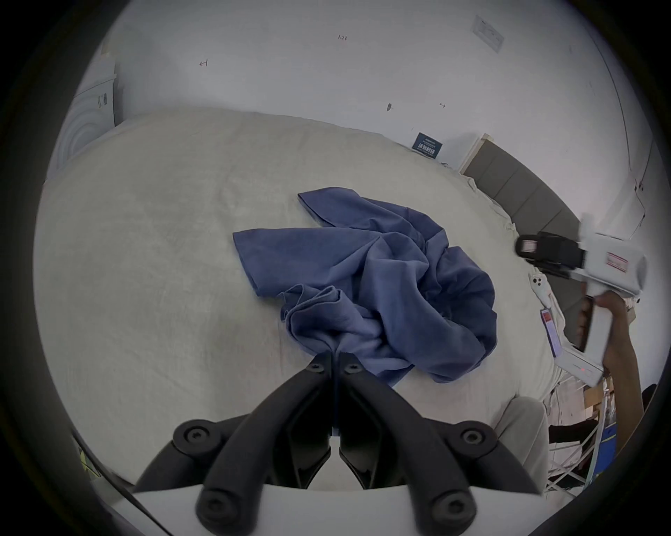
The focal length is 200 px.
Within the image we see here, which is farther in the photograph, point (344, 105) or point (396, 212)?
point (344, 105)

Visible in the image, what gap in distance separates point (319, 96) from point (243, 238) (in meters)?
0.94

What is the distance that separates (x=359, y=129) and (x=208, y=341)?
1107 millimetres

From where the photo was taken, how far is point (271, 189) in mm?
313

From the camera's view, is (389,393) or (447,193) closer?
(389,393)

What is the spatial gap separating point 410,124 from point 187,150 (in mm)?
1052

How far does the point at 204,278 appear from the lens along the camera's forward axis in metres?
0.19

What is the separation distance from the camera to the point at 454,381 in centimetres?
20.9

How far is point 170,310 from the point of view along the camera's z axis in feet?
0.52

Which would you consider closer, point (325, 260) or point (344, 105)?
point (325, 260)

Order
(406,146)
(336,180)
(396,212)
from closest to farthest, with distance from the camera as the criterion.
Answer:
(396,212) → (336,180) → (406,146)

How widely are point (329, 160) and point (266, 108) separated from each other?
2.236 ft

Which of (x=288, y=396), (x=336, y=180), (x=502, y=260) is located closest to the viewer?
(x=288, y=396)

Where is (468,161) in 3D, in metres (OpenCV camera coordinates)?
(0.817, -0.660, 0.925)

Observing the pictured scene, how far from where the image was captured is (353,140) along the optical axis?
0.65 m

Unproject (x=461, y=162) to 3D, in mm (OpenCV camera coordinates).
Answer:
(821, -697, 1007)

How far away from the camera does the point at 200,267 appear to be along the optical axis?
0.649ft

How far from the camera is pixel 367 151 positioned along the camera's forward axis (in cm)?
59.5

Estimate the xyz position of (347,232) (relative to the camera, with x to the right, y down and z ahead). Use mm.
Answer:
(15, -47, 253)

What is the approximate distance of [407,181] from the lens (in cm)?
52.0

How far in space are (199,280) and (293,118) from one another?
85.9cm

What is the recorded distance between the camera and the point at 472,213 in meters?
0.56
